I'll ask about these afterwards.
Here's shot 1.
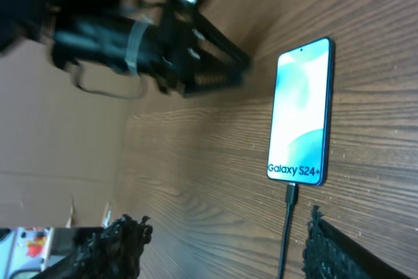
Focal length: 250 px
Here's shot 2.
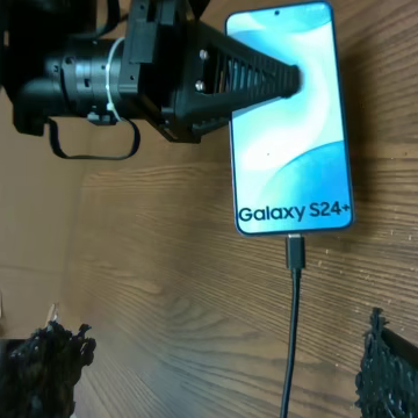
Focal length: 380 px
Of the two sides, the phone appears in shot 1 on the right.
